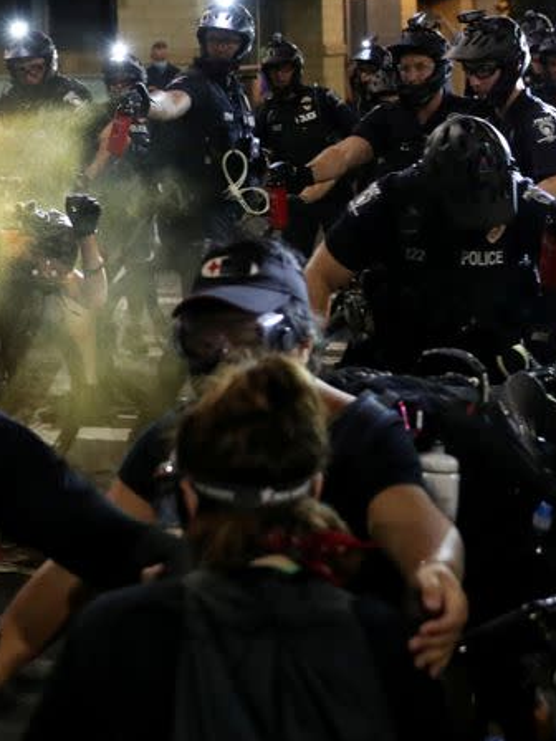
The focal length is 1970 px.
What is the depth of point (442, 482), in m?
3.635
